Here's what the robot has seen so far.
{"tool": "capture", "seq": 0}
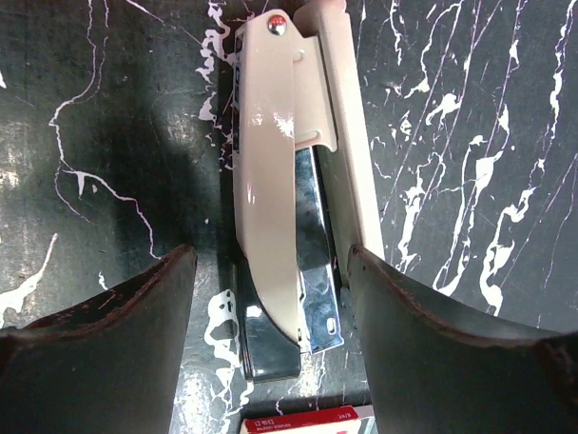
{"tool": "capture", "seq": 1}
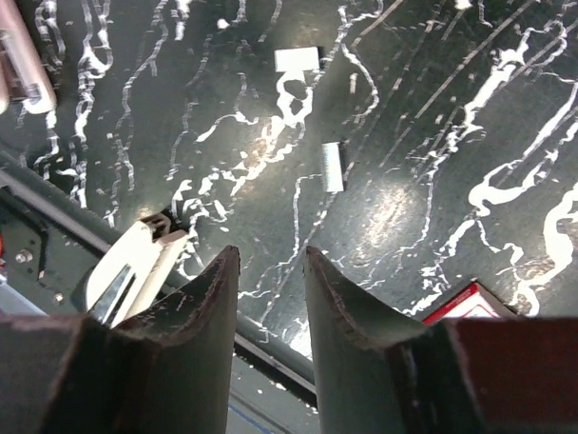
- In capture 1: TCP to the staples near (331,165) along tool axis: 0.092 m
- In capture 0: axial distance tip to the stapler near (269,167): 0.007 m
